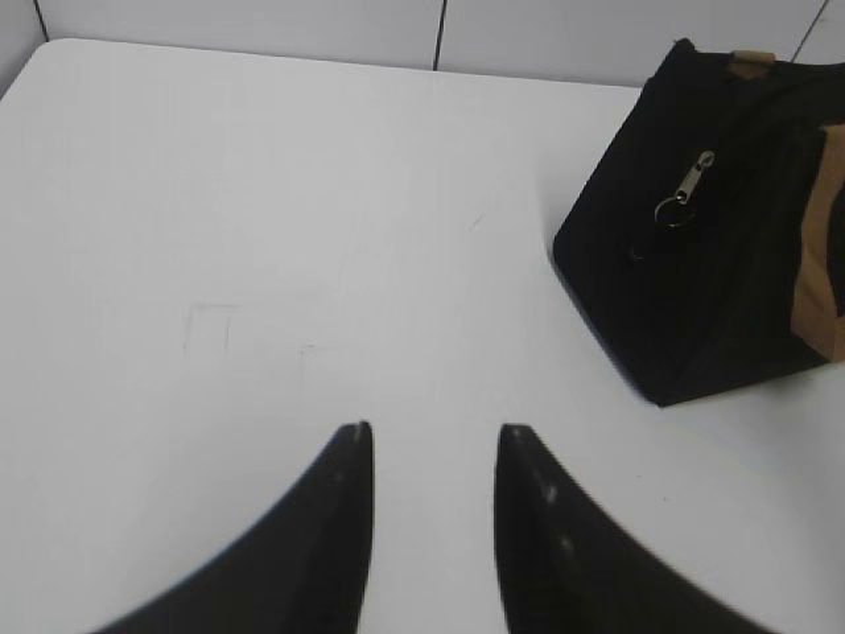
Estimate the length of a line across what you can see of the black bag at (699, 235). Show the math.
True size ~ 19.0 cm
Edge pixels: (699, 53), (699, 395)
Apparent size = 395 - 53 = 342 px
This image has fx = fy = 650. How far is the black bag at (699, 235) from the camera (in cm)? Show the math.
Distance from the camera = focal length * true size / apparent size = 650 * 19.0 / 342 = 36.1 cm
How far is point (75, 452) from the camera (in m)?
0.328
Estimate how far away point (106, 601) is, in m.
0.285
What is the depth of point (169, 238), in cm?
43.5
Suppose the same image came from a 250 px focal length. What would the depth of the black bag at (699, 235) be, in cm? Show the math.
Distance from the camera = focal length * true size / apparent size = 250 * 19.0 / 342 = 13.9 cm
